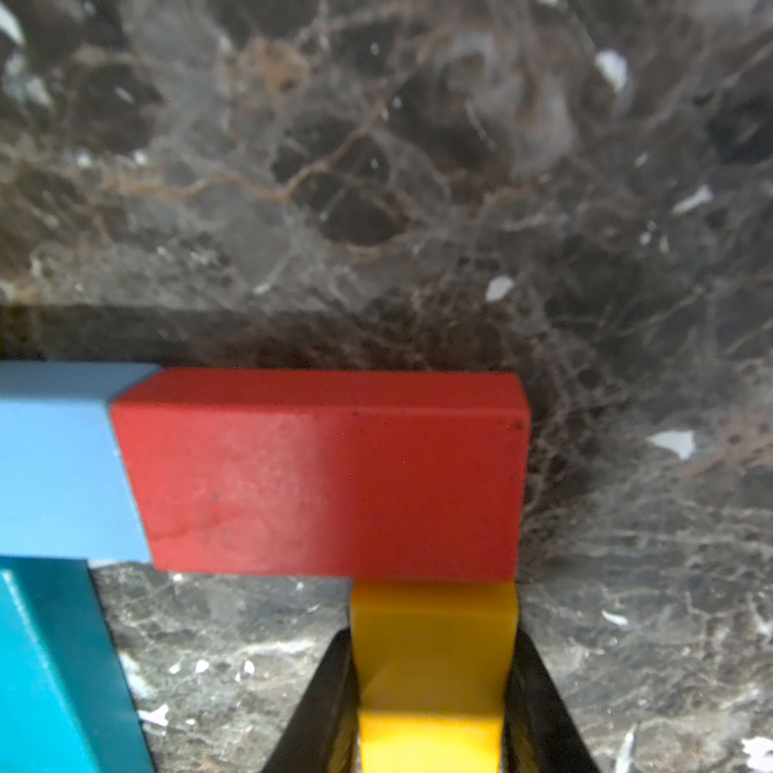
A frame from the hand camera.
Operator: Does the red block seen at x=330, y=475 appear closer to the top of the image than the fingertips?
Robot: Yes.
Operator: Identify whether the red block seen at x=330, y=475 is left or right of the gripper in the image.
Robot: In the photo, the red block seen at x=330, y=475 is found to the left of the gripper.
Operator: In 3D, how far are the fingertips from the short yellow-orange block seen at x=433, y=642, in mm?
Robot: The separation between the fingertips and the short yellow-orange block seen at x=433, y=642 measures 20 mm.
